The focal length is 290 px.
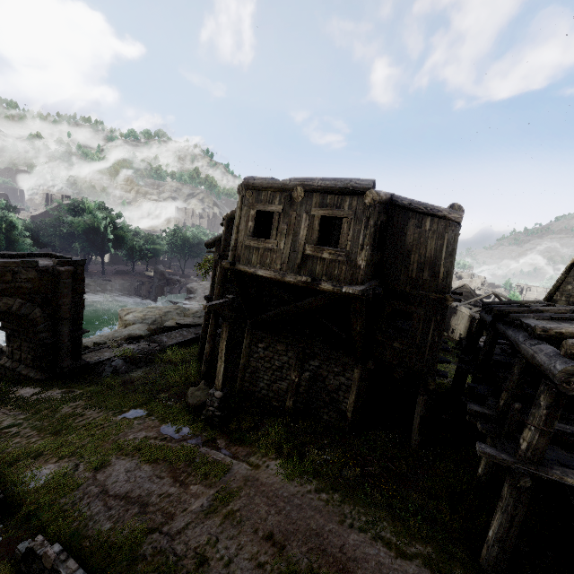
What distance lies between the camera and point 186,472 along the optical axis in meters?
7.96

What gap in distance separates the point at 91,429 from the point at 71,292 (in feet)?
24.6

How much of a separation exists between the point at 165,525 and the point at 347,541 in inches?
161

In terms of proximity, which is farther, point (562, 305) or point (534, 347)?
point (562, 305)

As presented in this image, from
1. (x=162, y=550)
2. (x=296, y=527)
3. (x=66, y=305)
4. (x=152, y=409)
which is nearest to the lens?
(x=162, y=550)

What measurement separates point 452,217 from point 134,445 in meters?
12.3

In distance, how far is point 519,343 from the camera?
8148 mm

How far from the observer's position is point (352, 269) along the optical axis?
8.31m

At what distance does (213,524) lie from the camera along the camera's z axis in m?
6.53

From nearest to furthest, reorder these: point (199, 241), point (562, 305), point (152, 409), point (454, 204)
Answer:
point (454, 204), point (152, 409), point (562, 305), point (199, 241)

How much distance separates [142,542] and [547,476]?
328 inches

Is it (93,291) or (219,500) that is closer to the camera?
(219,500)

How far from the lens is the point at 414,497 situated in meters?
7.88

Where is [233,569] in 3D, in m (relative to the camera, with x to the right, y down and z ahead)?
(-1.05, 5.55, 5.63)

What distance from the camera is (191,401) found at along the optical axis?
466 inches

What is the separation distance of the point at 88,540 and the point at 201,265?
2223 cm

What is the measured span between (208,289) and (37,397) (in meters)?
47.2

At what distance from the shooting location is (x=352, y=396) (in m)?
10.6

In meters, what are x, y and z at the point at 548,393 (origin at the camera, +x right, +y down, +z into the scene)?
(5.39, 2.19, 5.92)

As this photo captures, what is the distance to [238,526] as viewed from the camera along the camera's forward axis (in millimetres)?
6523

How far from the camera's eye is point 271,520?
6.73 meters

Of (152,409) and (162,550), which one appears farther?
(152,409)

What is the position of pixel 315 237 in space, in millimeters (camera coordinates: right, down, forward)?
(866, -1526, 8797)
